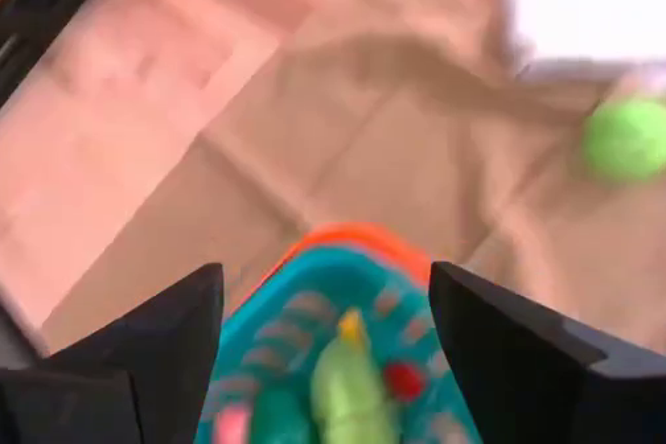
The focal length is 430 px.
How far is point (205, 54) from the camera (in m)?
0.389
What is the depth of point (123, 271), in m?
0.372
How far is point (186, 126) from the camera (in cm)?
38.1
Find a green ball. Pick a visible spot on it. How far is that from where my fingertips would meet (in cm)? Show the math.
Where the fingertips would meet: pixel (331, 279), depth ≈ 10.9 cm
Green ball: pixel (633, 142), depth ≈ 25.3 cm
Forward = object depth − fingertip depth = 25.3 − 10.9 = 14.4 cm
Right of the fingertips ≈ 19.4 cm
Down from the fingertips ≈ -5.7 cm
Straight-line distance = √(forward² + right² + down²) = √(14.4² + 19.4² + (-5.7)²) = 24.8 cm
